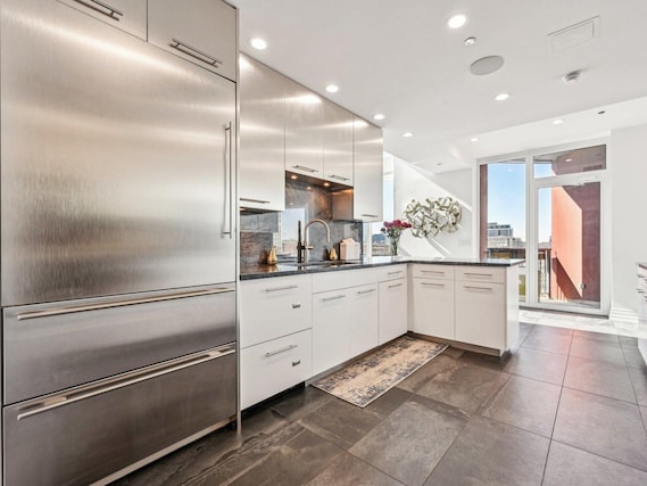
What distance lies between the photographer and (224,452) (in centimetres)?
158

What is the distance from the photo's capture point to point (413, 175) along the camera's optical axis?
6363mm

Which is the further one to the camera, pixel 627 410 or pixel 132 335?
pixel 627 410

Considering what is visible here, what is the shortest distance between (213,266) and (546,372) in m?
2.71

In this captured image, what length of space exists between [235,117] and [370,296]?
181 centimetres

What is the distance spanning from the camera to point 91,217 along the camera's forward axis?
1289 millimetres

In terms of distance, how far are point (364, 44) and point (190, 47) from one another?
115cm

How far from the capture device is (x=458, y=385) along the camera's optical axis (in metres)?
2.26

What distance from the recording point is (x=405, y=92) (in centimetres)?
275

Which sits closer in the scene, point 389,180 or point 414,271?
point 414,271

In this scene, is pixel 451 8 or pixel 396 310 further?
pixel 396 310

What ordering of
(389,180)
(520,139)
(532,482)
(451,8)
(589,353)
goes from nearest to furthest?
(532,482), (451,8), (589,353), (520,139), (389,180)

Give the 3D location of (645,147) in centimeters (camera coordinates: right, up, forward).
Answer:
(412, 122, 377)

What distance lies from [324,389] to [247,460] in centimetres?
80

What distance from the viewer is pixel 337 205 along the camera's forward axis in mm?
3440

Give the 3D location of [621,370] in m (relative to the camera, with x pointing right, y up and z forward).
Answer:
(2.46, -1.05, 2.44)

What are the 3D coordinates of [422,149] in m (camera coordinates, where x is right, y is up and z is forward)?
(1.48, 1.39, 4.51)

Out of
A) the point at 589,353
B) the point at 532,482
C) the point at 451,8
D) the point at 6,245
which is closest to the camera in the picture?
the point at 6,245

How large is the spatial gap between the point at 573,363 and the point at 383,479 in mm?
2293

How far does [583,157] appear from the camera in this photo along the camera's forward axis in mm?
4473

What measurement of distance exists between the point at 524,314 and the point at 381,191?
2.95 meters

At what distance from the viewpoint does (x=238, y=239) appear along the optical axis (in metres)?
1.80

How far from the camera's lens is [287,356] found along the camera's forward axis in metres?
2.07
